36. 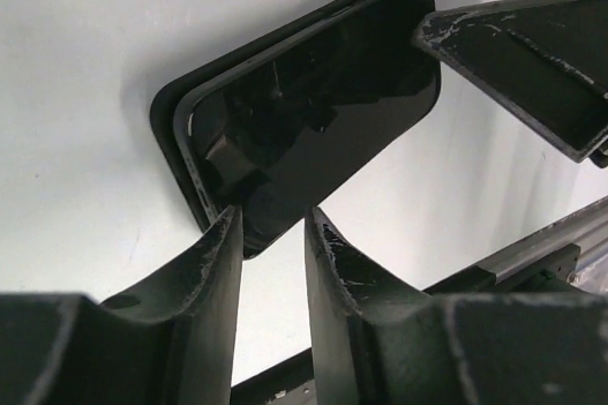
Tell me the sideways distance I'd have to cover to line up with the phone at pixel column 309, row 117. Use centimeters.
right by 1.5
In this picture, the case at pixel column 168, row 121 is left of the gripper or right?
left
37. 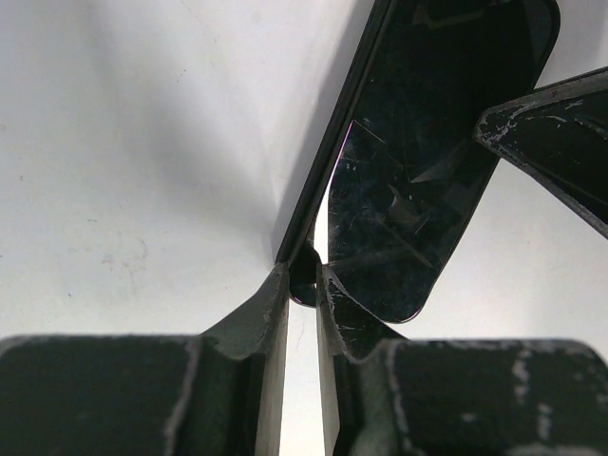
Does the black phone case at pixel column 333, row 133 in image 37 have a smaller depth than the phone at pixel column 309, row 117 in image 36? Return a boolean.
true
